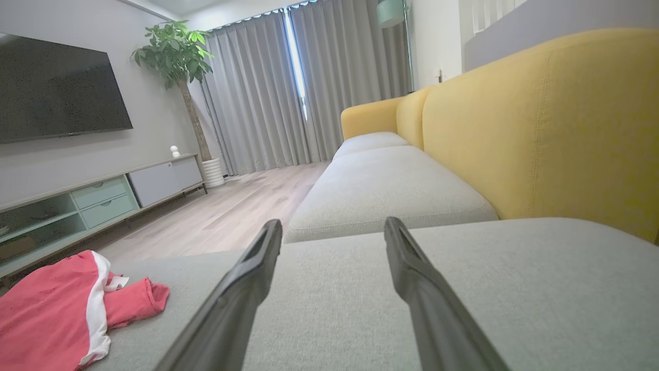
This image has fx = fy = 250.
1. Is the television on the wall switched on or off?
The television appears to be switched off, as its screen is dark.
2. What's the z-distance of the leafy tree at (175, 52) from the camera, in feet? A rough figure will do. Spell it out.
nine feet
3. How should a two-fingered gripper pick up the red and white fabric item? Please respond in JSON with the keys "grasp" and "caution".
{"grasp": "Pinch a raised fold of the fabric between the fingers and lift gently.", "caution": "Avoid catching the upholstery beneath the fabric."}
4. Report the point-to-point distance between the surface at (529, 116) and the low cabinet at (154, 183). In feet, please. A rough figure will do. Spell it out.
nine feet
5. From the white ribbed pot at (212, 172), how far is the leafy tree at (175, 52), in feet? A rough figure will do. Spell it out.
four feet
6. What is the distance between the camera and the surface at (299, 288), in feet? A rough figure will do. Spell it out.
one foot
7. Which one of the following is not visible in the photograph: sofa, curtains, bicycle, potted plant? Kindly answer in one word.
Bicycle
